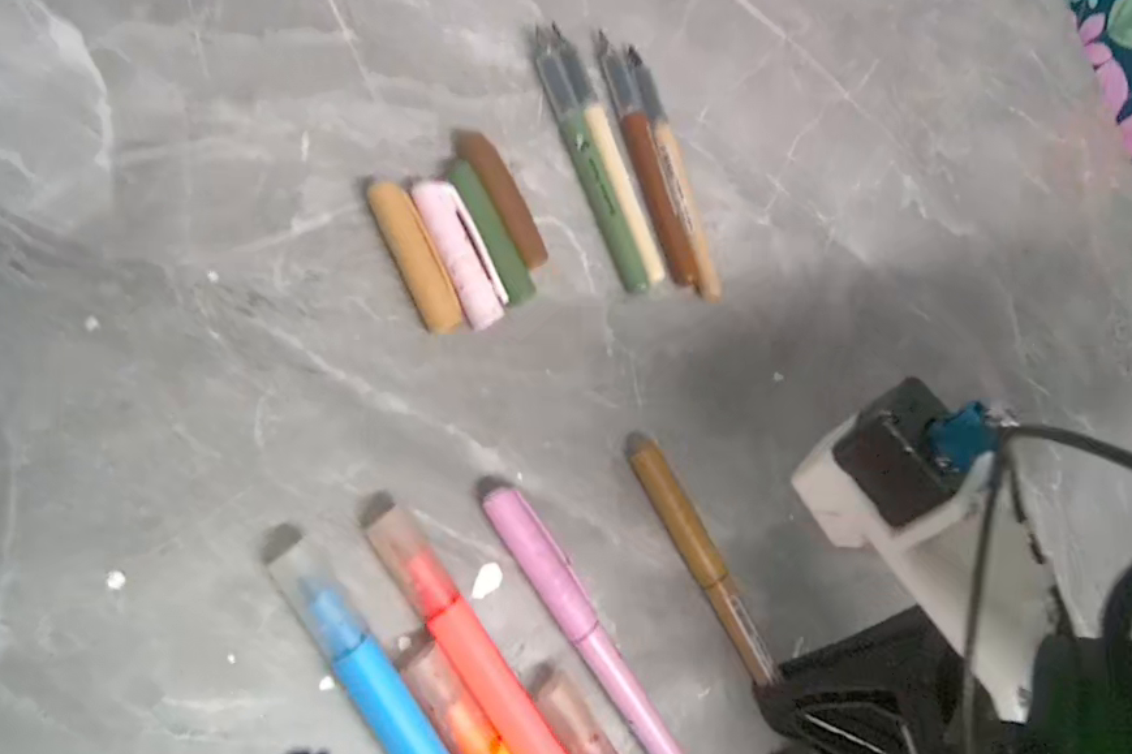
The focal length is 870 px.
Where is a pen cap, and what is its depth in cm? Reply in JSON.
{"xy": [391, 529], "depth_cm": 29.1}
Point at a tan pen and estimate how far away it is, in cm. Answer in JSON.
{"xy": [651, 469], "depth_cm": 35.7}
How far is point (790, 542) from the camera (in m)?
0.388
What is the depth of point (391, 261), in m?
0.332
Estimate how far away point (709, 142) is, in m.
0.443
